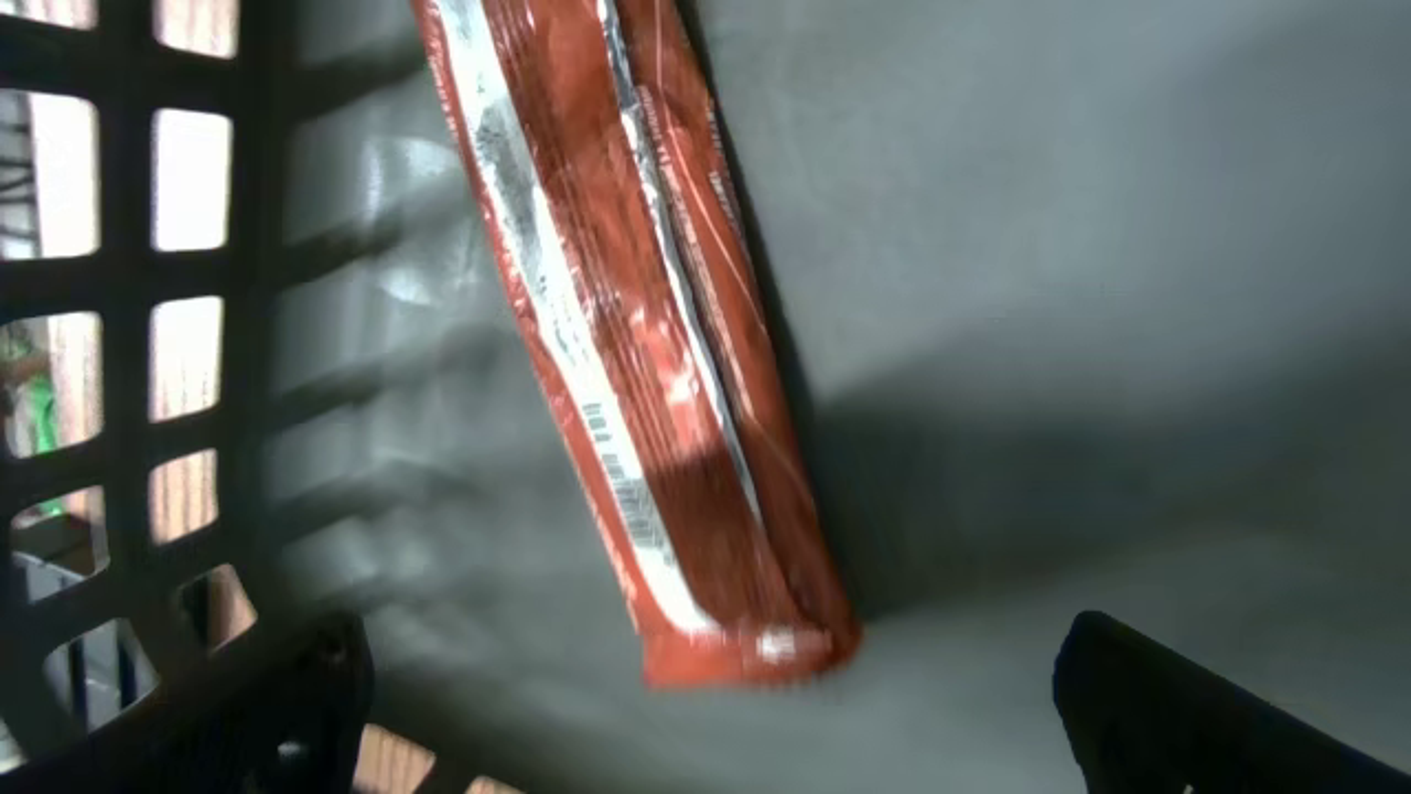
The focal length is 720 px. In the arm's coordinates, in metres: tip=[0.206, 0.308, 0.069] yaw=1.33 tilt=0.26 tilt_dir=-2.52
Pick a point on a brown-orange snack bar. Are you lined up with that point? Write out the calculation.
Brown-orange snack bar: at (569, 84)
Spot straight below the gripper: (747, 524)
Gap right in the image ≈ -0.031 m
Gap up in the image ≈ 0.075 m
Image right, in the arm's axes = (cos(yaw), sin(yaw)) = (cos(1.33), sin(1.33)) = (0.238, 0.971)
Image up, in the arm's axes = (-sin(yaw), cos(yaw)) = (-0.971, 0.238)
Move = gap right × image right + gap up × image up = -0.031 × (0.238, 0.971) + 0.075 × (-0.971, 0.238) = (-0.080, -0.012) m
Goal = tip + move = (0.206, 0.308) + (-0.080, -0.012) = (0.126, 0.296) m
Distance to move = √((-0.080)² + (-0.012)²) = 0.081 m
Lined up (within 0.02 m)? 0.081 ≥ 0.02, so no
